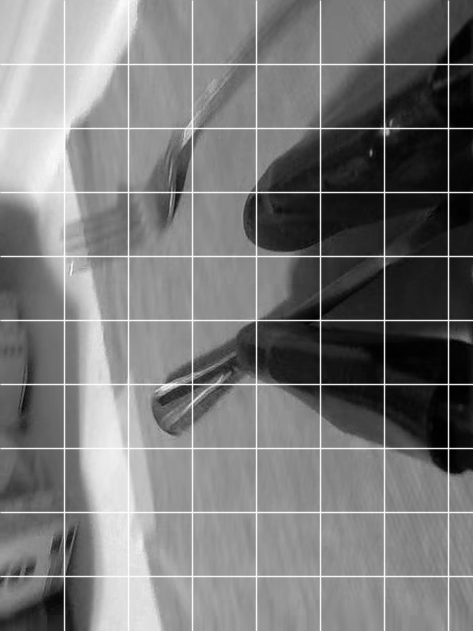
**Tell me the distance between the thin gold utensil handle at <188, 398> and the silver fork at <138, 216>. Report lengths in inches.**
3.2

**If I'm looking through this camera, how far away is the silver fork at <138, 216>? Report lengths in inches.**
6.7

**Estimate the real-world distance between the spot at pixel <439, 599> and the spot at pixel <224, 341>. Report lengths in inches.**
3.3

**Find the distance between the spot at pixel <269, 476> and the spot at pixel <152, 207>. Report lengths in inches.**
4.4

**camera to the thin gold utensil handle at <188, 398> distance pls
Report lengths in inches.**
5.9

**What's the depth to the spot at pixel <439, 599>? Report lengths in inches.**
3.2

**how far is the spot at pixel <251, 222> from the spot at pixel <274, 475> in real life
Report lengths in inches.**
2.9

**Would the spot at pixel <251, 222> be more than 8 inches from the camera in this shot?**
No

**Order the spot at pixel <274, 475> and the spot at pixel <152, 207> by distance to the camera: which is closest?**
spot at pixel <274, 475>

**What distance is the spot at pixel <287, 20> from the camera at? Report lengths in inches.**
4.4

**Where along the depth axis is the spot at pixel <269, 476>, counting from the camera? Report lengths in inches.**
4.6

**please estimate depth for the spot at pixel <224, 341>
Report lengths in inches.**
5.2

